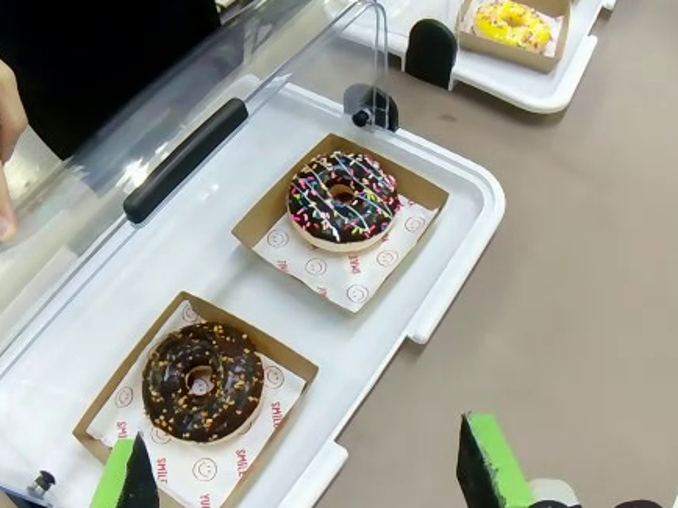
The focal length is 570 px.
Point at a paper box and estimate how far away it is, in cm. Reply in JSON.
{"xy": [214, 472], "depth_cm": 39.7}
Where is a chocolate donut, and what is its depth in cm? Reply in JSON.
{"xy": [214, 352], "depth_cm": 40.6}
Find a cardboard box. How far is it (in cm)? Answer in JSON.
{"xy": [550, 3], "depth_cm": 62.4}
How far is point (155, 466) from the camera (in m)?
0.403
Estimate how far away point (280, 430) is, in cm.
40.7
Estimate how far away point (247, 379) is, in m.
0.394
